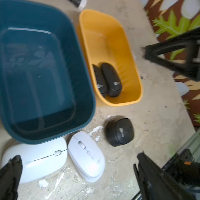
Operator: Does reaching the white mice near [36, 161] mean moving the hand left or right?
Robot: Left.
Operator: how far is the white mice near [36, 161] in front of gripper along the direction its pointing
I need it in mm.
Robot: 74 millimetres.
